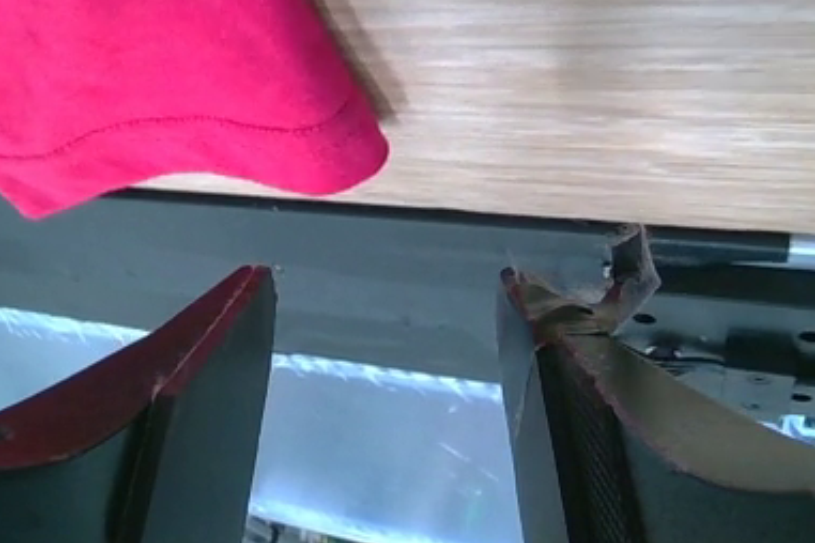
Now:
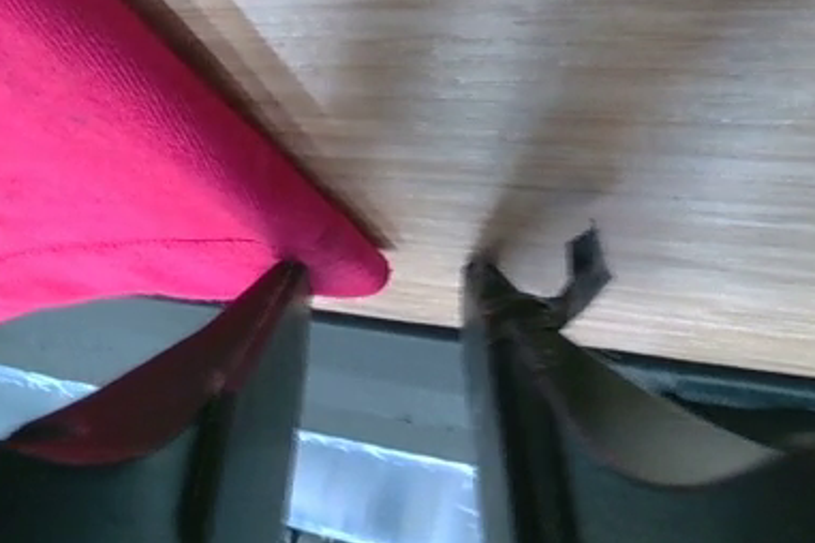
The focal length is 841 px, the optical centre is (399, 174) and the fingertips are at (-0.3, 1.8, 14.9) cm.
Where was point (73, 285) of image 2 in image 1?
[140, 164]
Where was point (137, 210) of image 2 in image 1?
[209, 82]
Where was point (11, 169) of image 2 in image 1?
[119, 39]
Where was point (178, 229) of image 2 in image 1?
[231, 110]
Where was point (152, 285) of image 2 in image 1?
[204, 163]
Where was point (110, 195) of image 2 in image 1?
[191, 65]
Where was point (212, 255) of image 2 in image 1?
[251, 141]
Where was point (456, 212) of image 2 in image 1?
[461, 78]
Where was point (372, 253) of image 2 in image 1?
[376, 132]
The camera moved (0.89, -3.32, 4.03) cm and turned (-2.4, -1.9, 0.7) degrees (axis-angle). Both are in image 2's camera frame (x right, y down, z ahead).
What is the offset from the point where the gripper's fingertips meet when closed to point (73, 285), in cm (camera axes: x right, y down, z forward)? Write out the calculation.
In image 1: (140, 164)
Lens distortion: small
Corrected for the turn = (140, 164) rotated by (2.4, 1.9, -0.7) degrees = (170, 132)
Disparity in y = 132 − 285 = -153 px
Pixels from centre = 132 − 174 = -42 px
Depth = (focal length × move down − pixels from centre × move ahead) / disparity = (841 × (-3.32) − (-42) × 4.03) / (-153) = (-2792.12 − (-169.26)) / (-153) = -2622.86 / (-153) = 17.1 cm
Right of the camera = (x − centre x) × depth / focal length = (73 − 399) × 17.1 / 841 = -6.6 cm
Down from the camera = (y − centre y) × depth / focal length = (285 − 174) × 17.1 / 841 = 2.3 cm
Offset = (right, down, depth) − fingertips = (-6.6, 2.3, 17.1) − (-0.3, 1.8, 14.9) = (-6.3, 0.5, 2.2) cm
Between the fingers? no
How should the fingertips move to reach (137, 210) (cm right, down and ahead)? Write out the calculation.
In image 1: (209, 82)
Lens distortion: small
Corrected for the turn = (209, 82) rotated by (2.4, 1.9, -0.7) degrees = (236, 49)
Disparity in y = 49 − 210 = -161 px
Pixels from centre = 49 − 174 = -125 px
Depth = (focal length × move down − pixels from centre × move ahead) / disparity = (841 × (-3.32) − (-125) × 4.03) / (-161) = (-2792.12 − (-503.75)) / (-161) = -2288.37 / (-161) = 14.2 cm
Right of the camera = (x − centre x) × depth / focal length = (137 − 399) × 14.2 / 841 = -4.4 cm
Down from the camera = (y − centre y) × depth / focal length = (210 − 174) × 14.2 / 841 = 0.6 cm
Offset = (right, down, depth) − fingertips = (-4.4, 0.6, 14.2) − (-0.3, 1.8, 14.9) = (-4.1, -1.2, -0.7) cm
Between the fingers? maybe
